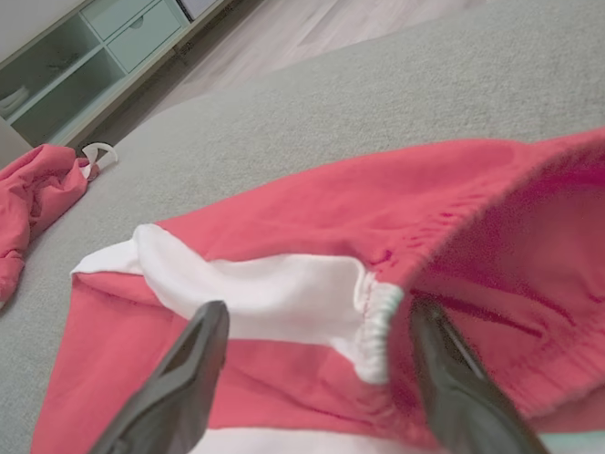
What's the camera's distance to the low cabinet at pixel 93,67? 203.4 cm
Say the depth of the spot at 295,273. 13.3 cm
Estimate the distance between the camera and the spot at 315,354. 12.9 cm
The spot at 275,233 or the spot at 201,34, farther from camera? The spot at 201,34
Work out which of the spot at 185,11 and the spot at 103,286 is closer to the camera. The spot at 103,286
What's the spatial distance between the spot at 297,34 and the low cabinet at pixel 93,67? 90.0 cm
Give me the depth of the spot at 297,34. 189.2 cm
